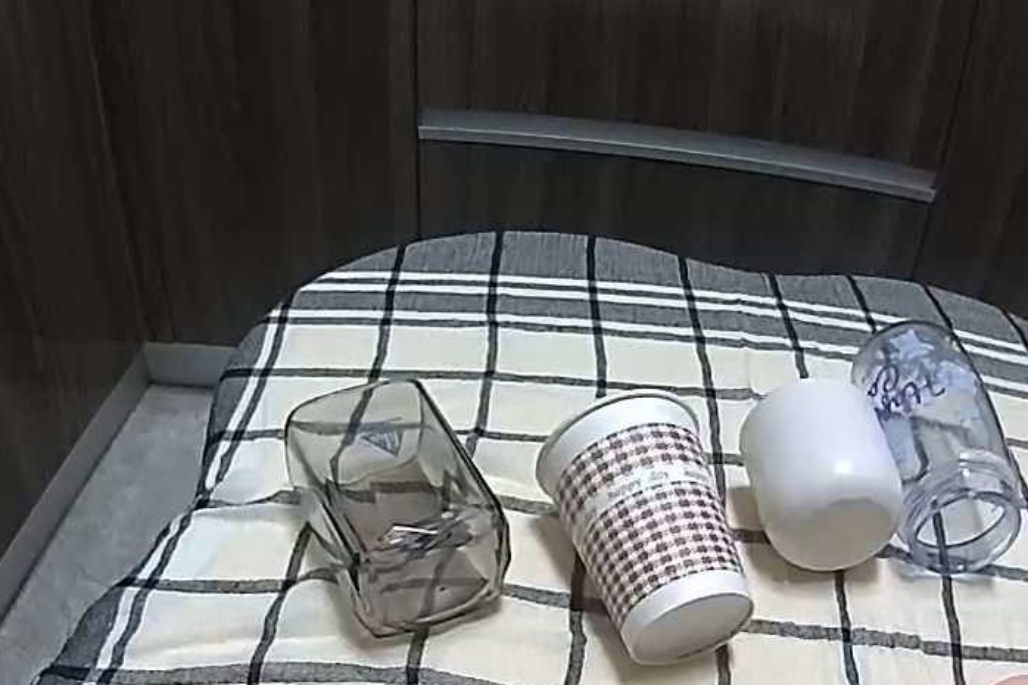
(1) I need to know whether the patterned paper cup at (625, 469) is too wide for fingers that open to 5 in. Is it? Answer in JSON.
Solution: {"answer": false}
(2) relative to the white cup at (821, 469), is the patterned paper cup at (625, 469) left or right in the picture? Answer in JSON.
Solution: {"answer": "left"}
